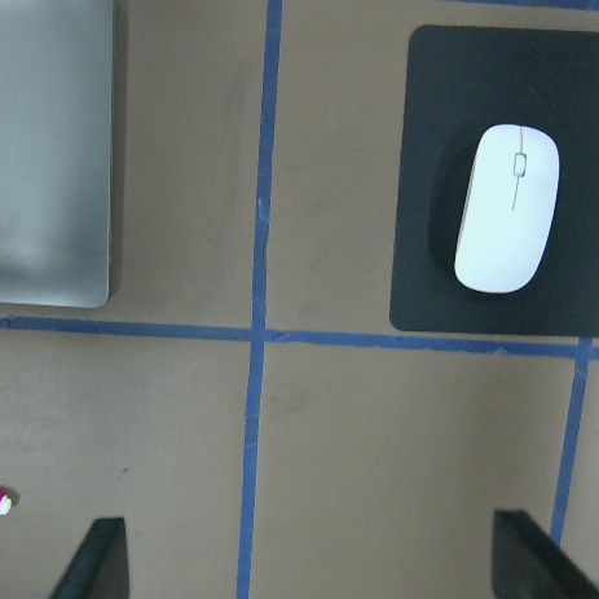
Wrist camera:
How long is the mouse at pixel (515, 168) in reality? Tell me briefly. Answer: It comes to about 112 millimetres.
How wide does the mouse at pixel (515, 168) measure? Tell me briefly. Answer: I'd say 58 millimetres.
How far away does the mouse at pixel (515, 168) sit from the point where this was shot? Tell me briefly. Answer: 394 millimetres, roughly.
